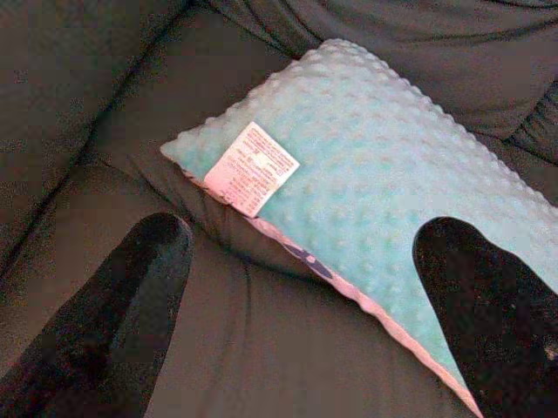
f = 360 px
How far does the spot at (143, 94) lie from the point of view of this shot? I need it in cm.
about 32.4 centimetres
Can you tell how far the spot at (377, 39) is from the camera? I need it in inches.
about 16.3 inches
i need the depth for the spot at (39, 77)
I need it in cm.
about 20.9 centimetres
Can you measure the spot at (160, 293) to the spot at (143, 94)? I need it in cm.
about 29.5 centimetres
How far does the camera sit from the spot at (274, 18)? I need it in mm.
about 408 millimetres
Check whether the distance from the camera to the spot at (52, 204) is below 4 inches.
no
